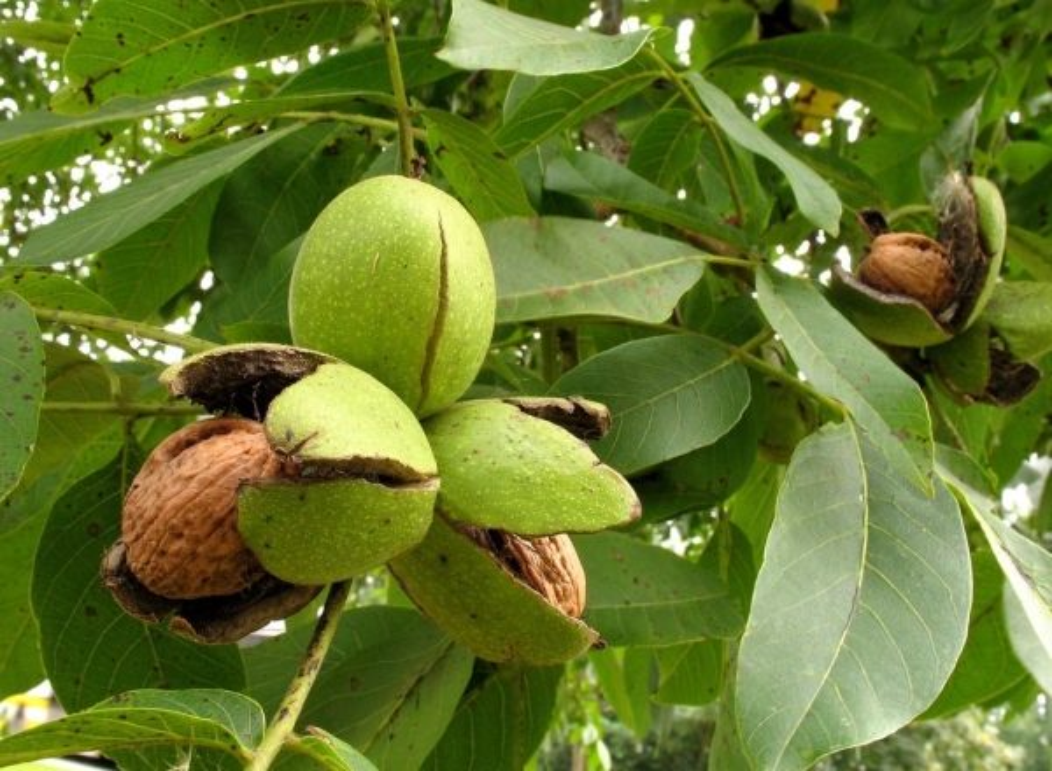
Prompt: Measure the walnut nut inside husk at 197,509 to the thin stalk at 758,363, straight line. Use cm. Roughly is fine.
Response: About 18 cm.

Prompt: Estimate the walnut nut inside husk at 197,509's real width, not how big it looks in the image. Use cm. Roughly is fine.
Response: About 3 cm.

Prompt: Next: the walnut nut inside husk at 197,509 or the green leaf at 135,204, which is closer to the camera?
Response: The walnut nut inside husk.

